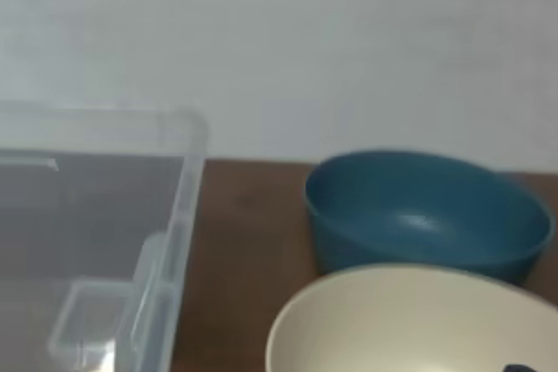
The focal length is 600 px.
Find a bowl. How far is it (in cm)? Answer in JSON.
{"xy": [420, 209], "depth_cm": 49.0}
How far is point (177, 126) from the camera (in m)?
0.38
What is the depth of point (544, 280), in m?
0.43
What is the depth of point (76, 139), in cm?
37.8
